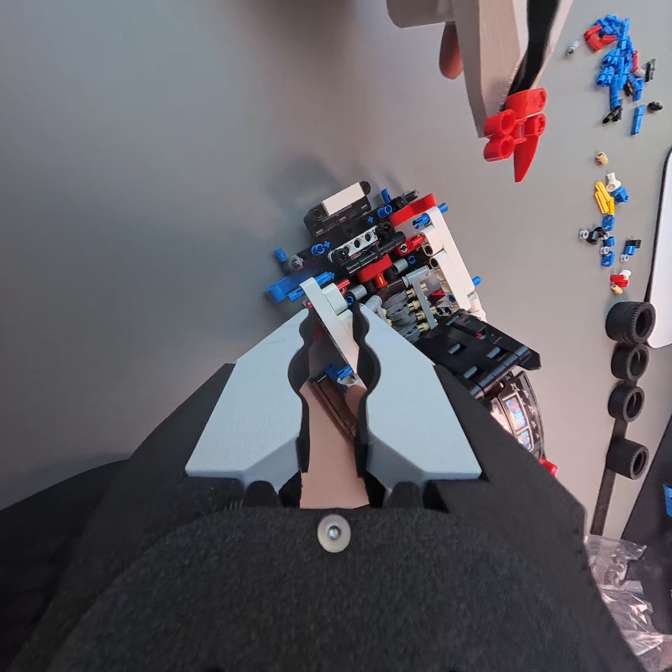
If you measured from the camera, would the surface at (x=492, y=103) or the surface at (x=181, y=366) be closer?
[A] the surface at (x=492, y=103)
[B] the surface at (x=181, y=366)
[A] the surface at (x=492, y=103)

If you measured from the camera, would the surface at (x=623, y=142) or the surface at (x=7, y=2) be closer?
[A] the surface at (x=623, y=142)
[B] the surface at (x=7, y=2)
[B] the surface at (x=7, y=2)

The surface at (x=623, y=142) is how far from the surface at (x=204, y=232)?
[A] 385 mm
[B] 1384 mm
[C] 730 mm
[D] 203 mm
[A] 385 mm

